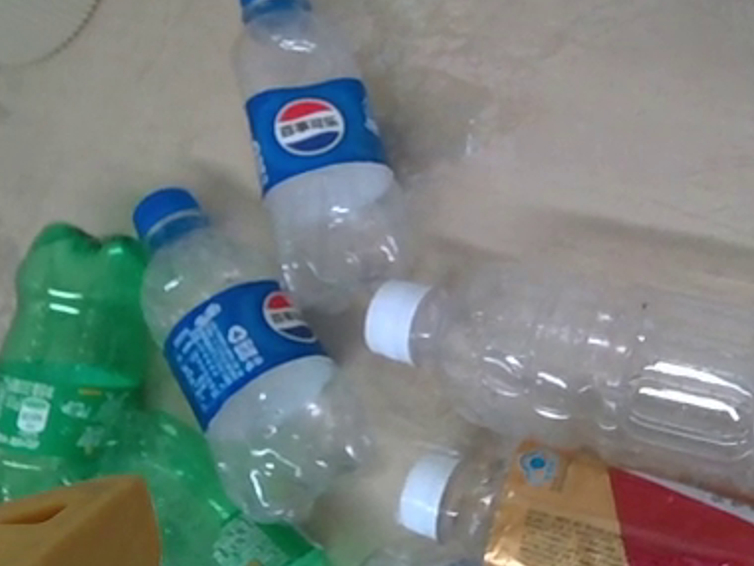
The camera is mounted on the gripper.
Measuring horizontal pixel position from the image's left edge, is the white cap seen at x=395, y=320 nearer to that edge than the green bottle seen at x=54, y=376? no
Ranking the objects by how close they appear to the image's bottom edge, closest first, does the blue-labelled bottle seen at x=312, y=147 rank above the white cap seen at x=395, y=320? no
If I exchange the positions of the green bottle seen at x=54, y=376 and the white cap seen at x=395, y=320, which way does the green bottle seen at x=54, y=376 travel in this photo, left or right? right
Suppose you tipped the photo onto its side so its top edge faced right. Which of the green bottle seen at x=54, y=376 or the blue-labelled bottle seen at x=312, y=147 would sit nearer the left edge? the green bottle
